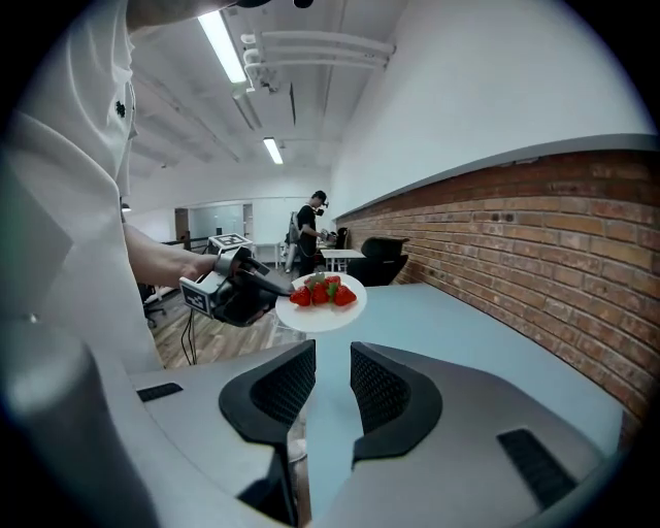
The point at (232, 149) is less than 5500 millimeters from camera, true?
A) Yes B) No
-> A
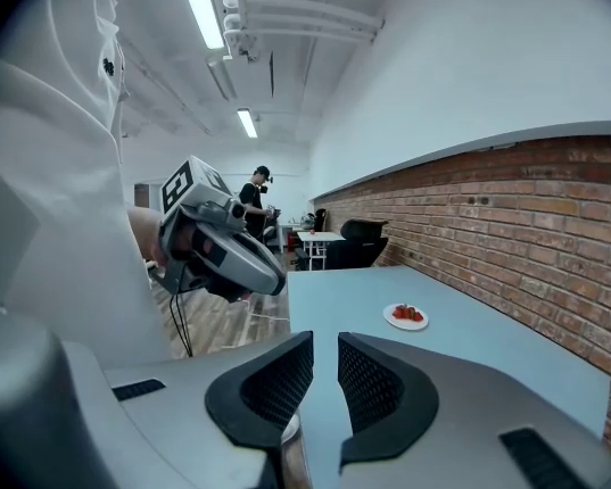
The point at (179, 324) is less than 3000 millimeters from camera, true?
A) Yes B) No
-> A
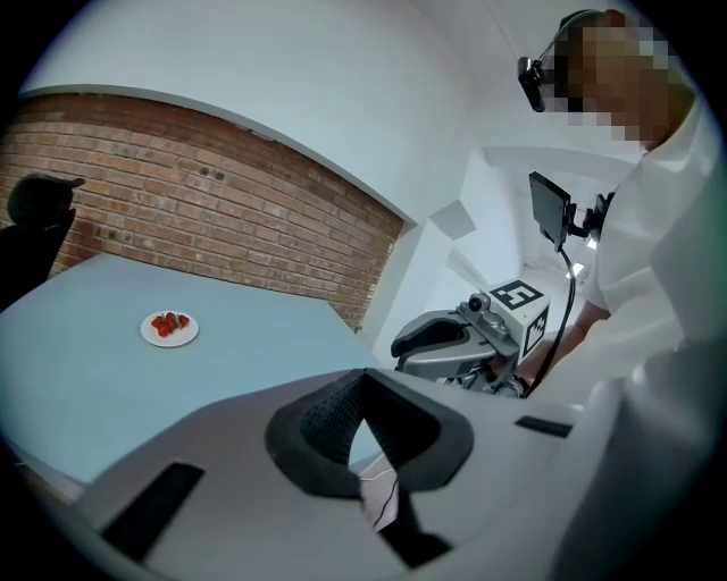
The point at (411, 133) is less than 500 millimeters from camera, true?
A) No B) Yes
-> A
